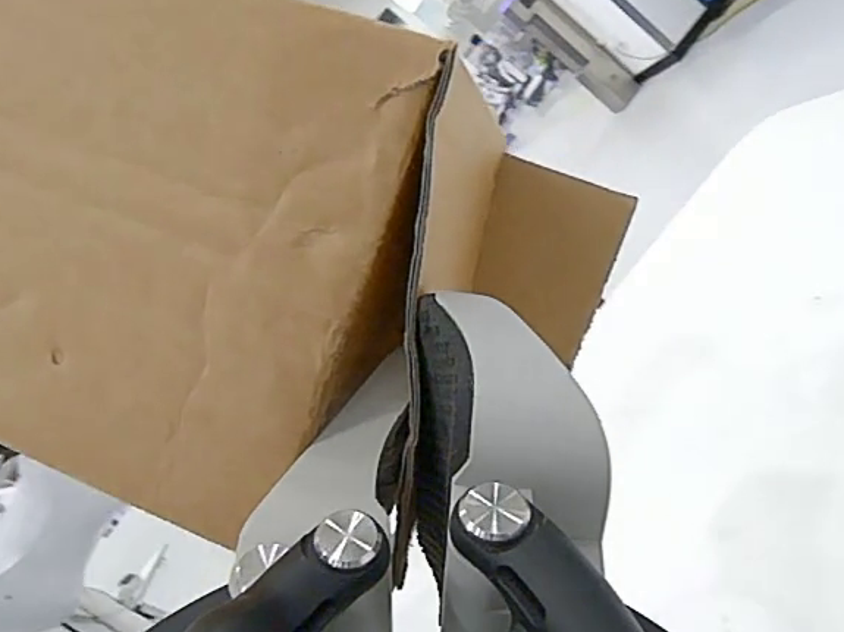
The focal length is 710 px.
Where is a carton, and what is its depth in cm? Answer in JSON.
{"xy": [179, 203], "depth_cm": 11.4}
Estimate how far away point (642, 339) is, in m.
0.55
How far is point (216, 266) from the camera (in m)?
0.11
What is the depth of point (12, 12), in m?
0.11
